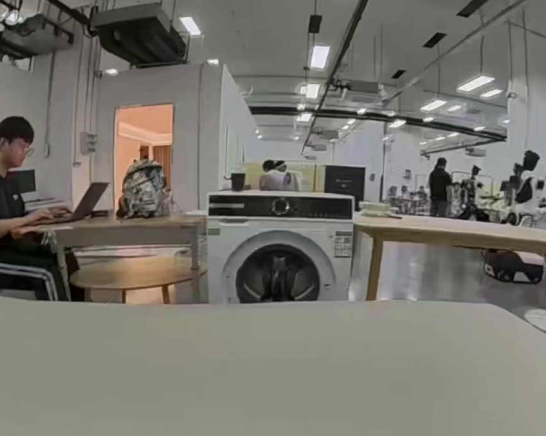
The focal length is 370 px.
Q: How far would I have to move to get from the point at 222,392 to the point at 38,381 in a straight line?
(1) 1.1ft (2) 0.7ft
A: 1
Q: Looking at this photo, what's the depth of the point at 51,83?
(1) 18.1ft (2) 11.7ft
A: 1
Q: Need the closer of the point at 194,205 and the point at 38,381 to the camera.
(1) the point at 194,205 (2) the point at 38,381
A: 2
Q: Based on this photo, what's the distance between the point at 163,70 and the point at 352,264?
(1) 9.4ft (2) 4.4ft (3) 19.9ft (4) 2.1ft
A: 3
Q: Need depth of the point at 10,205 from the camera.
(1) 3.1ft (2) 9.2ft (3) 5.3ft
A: 3
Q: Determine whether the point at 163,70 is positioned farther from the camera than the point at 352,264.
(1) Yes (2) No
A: 1
